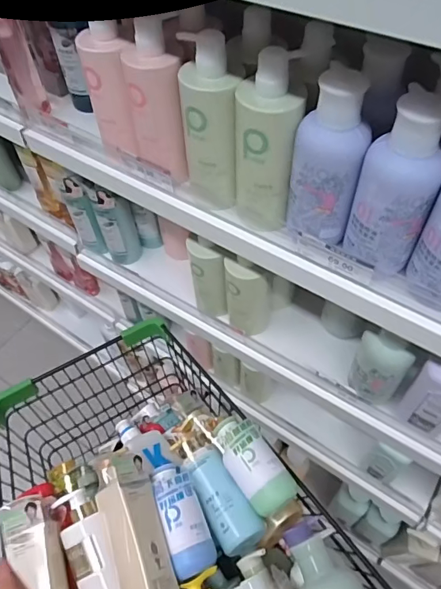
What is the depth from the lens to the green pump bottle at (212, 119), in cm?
56.2
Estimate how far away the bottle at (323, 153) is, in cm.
50.2
